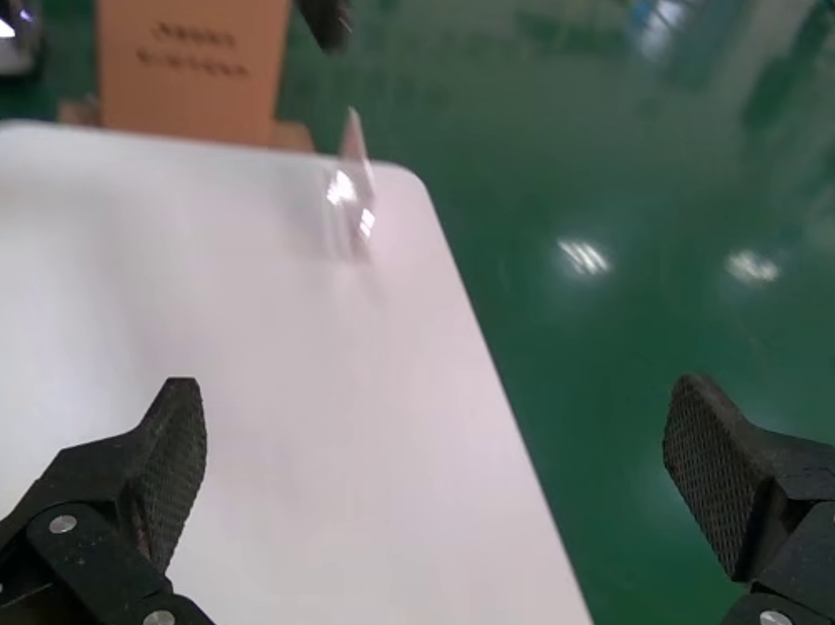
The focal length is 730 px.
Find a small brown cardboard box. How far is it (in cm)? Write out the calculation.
Position in the image: (194, 12)
Endpoints: (97, 51), (284, 51)
Size in pixels = 284 - 97 = 187 px
Physical size ~ 37.3 cm
Distance from the camera = focal length * physical size / size in pixels = 730 * 37.3 / 187 = 145.6 cm
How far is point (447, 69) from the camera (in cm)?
254.4
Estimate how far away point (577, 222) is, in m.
2.06
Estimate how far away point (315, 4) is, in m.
0.28
